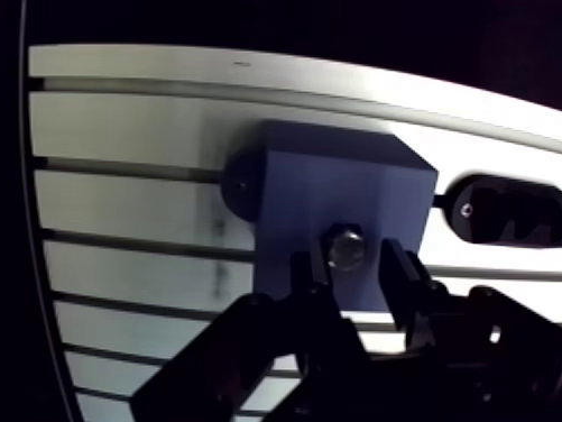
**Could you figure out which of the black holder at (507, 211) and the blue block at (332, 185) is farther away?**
black holder

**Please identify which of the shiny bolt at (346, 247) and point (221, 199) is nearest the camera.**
shiny bolt at (346, 247)

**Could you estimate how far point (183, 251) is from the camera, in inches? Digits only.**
10.6

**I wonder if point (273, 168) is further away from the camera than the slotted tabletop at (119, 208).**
no

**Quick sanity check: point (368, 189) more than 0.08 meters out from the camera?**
yes

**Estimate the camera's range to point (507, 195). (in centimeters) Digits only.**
24.3

